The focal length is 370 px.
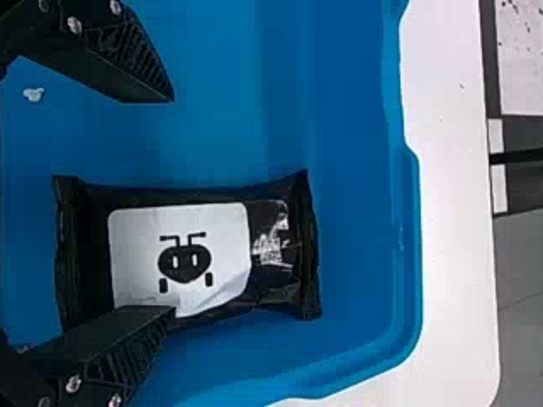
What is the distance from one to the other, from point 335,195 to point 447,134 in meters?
0.153

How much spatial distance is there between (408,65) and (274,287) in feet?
0.718

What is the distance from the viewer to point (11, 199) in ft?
0.608

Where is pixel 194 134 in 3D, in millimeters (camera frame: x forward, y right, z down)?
(221, -45, -40)

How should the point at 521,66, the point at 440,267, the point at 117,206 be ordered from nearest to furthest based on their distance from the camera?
the point at 117,206, the point at 440,267, the point at 521,66

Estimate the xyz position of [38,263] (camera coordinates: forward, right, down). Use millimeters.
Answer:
(190, -113, 29)

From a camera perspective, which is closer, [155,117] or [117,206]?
[117,206]

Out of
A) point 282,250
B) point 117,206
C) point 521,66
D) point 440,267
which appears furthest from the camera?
point 521,66

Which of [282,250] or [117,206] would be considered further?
[282,250]

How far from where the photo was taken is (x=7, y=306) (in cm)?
18.5

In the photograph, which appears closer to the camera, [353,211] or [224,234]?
[224,234]

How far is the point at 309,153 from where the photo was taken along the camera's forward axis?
0.821 ft

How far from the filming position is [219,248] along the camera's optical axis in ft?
0.627

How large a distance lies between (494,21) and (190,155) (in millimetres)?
1813

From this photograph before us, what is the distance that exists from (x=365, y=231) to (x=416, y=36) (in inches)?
7.56

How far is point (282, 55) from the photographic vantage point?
9.66 inches

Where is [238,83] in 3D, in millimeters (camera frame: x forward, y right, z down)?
(234, -20, -75)

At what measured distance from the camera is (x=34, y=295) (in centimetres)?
18.9

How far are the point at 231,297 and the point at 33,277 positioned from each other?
96mm

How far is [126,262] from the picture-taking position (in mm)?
172

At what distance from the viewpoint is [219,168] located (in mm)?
228

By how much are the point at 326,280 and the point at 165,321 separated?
0.370 ft

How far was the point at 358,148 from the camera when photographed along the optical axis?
0.729 ft
